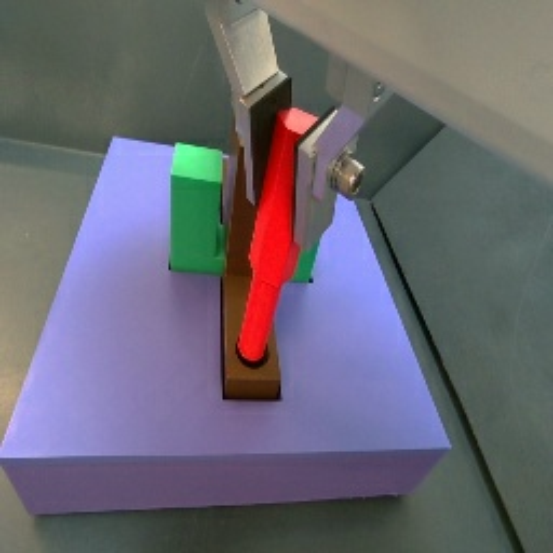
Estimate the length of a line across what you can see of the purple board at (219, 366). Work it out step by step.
True size ≈ 23.6 cm
Edge pixels: (50, 314), (446, 436)
Size in the image = √((446 - 50)² + (436 - 314)²) = 414 px
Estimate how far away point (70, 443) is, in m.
0.15
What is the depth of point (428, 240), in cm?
36.1
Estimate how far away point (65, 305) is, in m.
0.20
